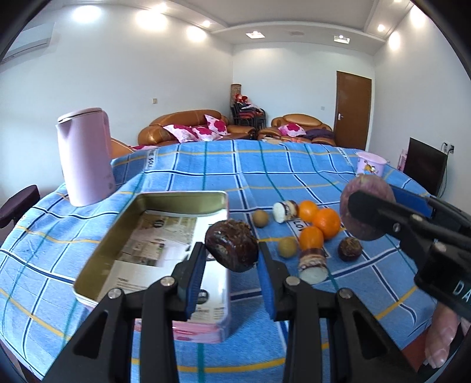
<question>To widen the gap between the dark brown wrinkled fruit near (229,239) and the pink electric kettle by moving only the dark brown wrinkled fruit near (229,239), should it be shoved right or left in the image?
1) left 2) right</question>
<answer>2</answer>
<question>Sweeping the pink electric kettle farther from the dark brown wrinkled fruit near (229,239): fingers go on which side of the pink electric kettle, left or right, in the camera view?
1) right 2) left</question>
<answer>1</answer>
